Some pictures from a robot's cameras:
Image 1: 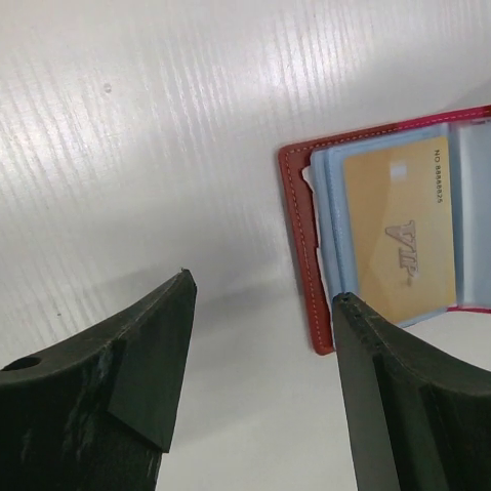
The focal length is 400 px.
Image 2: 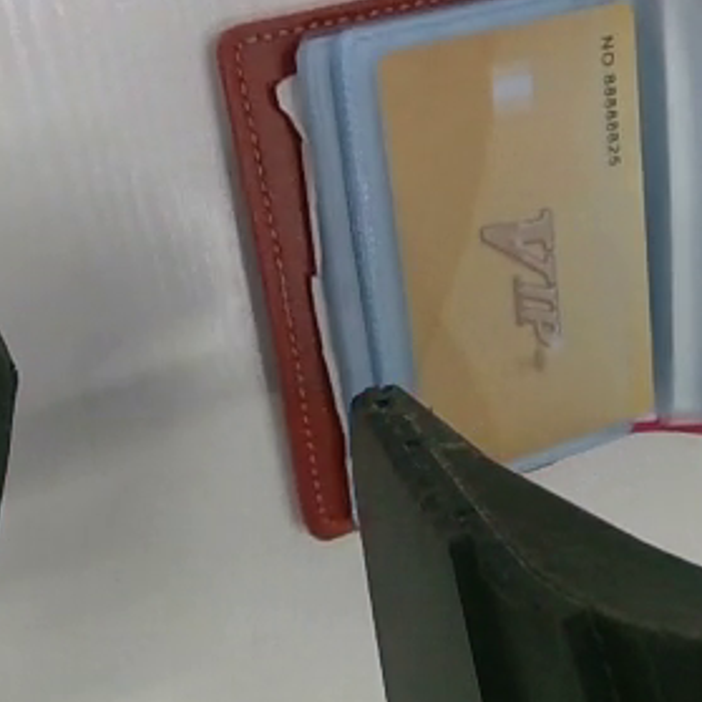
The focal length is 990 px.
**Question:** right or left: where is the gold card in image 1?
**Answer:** Right.

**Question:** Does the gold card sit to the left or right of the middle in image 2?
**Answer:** Right.

